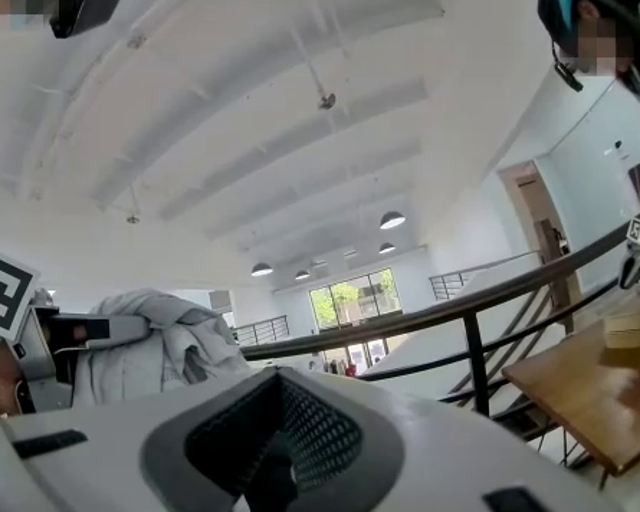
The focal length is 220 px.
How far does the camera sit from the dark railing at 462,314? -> 88.8 cm
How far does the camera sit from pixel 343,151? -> 411.0 cm
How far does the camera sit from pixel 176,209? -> 402.0 cm
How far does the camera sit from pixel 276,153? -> 357.2 cm
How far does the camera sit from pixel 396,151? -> 449.4 cm
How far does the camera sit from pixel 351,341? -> 109.3 cm
